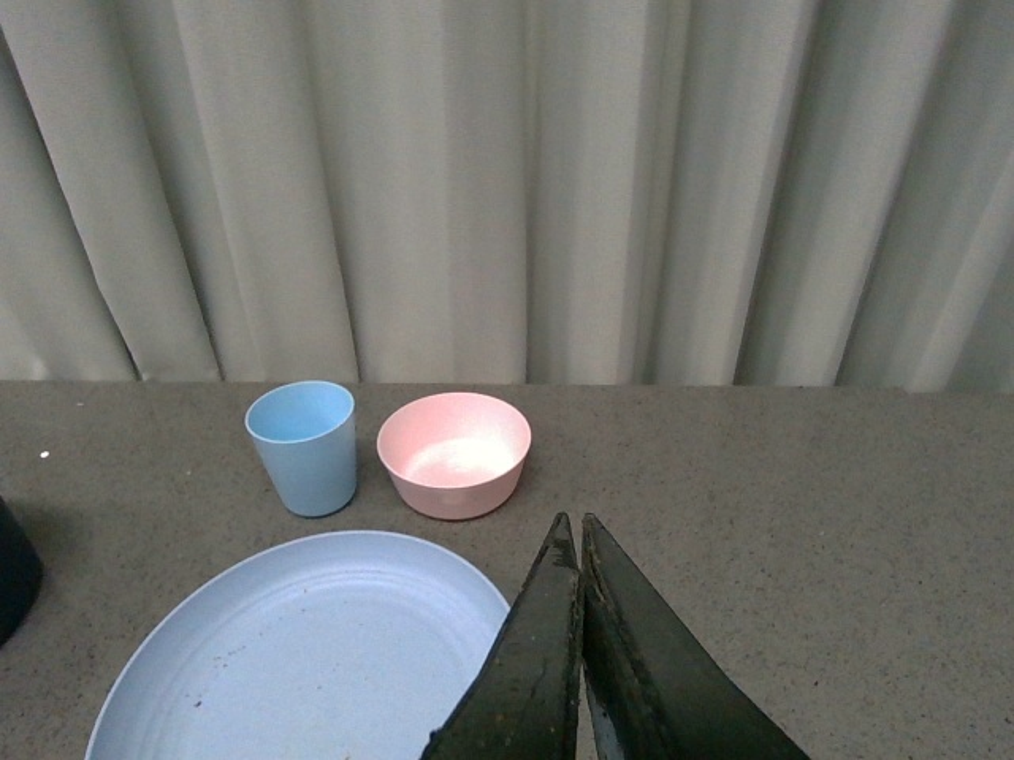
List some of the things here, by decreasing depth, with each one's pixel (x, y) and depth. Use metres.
1. gray curtain: [704, 192]; 0.564 m
2. pink bowl: [458, 455]; 0.540 m
3. blue cup: [303, 433]; 0.496 m
4. black cylindrical object: [21, 569]; 0.407 m
5. white plate: [341, 645]; 0.380 m

